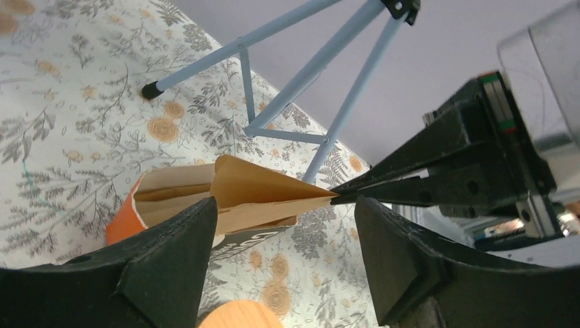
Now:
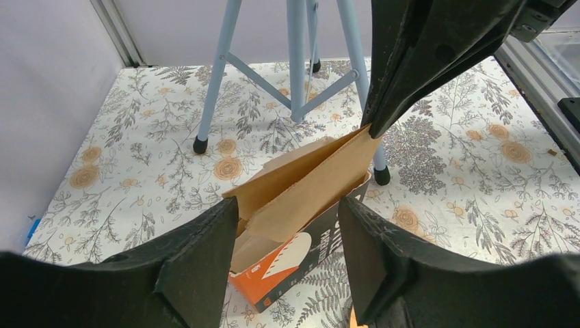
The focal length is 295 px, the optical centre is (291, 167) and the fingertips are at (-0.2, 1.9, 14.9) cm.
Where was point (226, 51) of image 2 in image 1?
[247, 45]
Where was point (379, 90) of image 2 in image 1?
[367, 182]
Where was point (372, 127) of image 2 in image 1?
[337, 198]
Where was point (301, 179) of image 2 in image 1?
[264, 203]
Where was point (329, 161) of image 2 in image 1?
[293, 202]
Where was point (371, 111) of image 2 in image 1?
[348, 188]
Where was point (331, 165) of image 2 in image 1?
[290, 205]
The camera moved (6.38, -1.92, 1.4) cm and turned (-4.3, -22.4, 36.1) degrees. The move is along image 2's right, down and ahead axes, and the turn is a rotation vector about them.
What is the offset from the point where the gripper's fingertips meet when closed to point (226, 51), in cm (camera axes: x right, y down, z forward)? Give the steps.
In image 1: (247, 45)
Lens distortion: small
Without the rotation = (247, 45) rotated by (4.3, 22.4, -36.1) degrees = (285, 38)
Parallax in x = 285 - 226 = 59 px
Pixels from centre = 285 - 291 = -6 px
Depth = (focal length * move right - pixels from centre * move ahead) / parallax = (295 * 6.38 - (-6) * 1.4) / 59 = (1882.1 - (-8.4)) / 59 = 1890.5 / 59 = 32.0 cm
Right of the camera = (x - centre x) * depth / focal length = (226 - 291) * 32.0 / 295 = -7.1 cm
Down from the camera = (y - centre y) * depth / focal length = (51 - 167) * 32.0 / 295 = -12.6 cm
Offset = (right, down, depth) - fingertips = (-7.1, -12.6, 32.0) - (-0.2, 1.9, 14.9) = (-6.9, -14.5, 17.1) cm
Would closing now pinch that exact spot? no
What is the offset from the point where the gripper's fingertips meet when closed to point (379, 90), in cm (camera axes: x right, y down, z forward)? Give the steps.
In image 1: (367, 182)
Lens distortion: small
Without the rotation = (367, 182) rotated by (4.3, 22.4, -36.1) degrees = (489, 64)
Parallax in x = 489 - 379 = 110 px
Pixels from centre = 489 - 291 = 198 px
Depth = (focal length * move right - pixels from centre * move ahead) / parallax = (295 * 6.38 - 198 * 1.4) / 110 = (1882.1 - 277.2) / 110 = 1604.9 / 110 = 14.6 cm
Right of the camera = (x - centre x) * depth / focal length = (379 - 291) * 14.6 / 295 = 4.4 cm
Down from the camera = (y - centre y) * depth / focal length = (90 - 167) * 14.6 / 295 = -3.8 cm
Offset = (right, down, depth) - fingertips = (4.4, -3.8, 14.6) - (-0.2, 1.9, 14.9) = (4.6, -5.7, -0.3) cm
Would closing now pinch that exact spot? no
